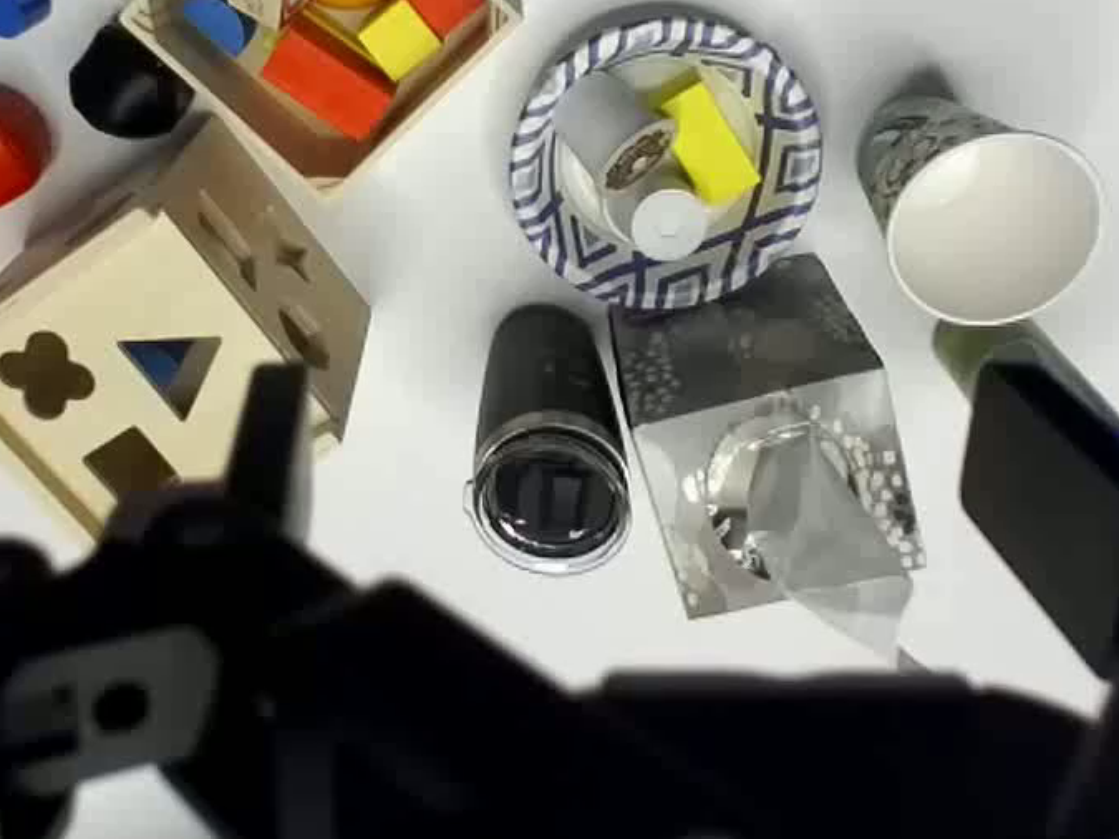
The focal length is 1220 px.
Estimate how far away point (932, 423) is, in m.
0.675
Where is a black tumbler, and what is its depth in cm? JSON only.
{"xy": [547, 478], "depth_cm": 53.2}
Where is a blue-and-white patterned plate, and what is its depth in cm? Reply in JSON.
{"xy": [657, 47], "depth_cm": 58.7}
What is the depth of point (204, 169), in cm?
58.9
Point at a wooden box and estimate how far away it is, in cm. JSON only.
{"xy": [178, 287], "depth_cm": 54.0}
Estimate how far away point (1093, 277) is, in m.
0.635
